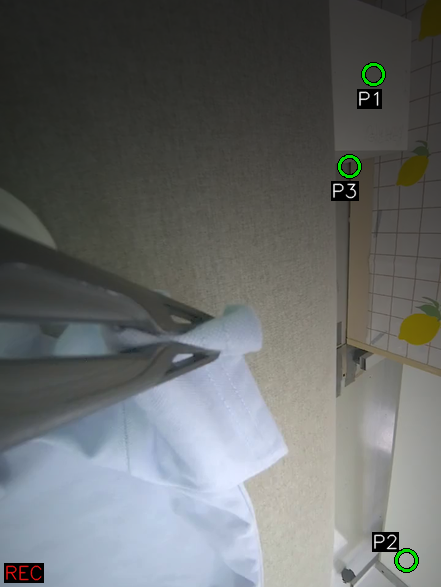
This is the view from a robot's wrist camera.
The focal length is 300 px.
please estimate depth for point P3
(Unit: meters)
0.735

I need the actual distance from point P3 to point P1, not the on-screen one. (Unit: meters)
0.220

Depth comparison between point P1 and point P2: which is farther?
point P2

